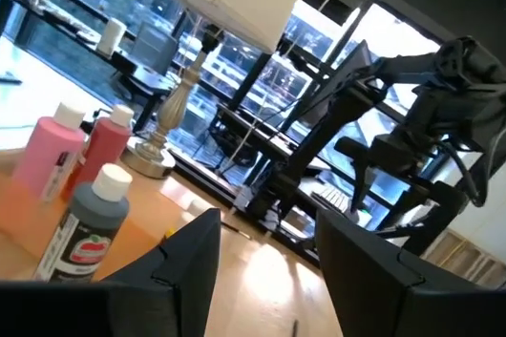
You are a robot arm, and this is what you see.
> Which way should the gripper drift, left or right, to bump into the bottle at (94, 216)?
Left
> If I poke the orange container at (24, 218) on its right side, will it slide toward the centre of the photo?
No
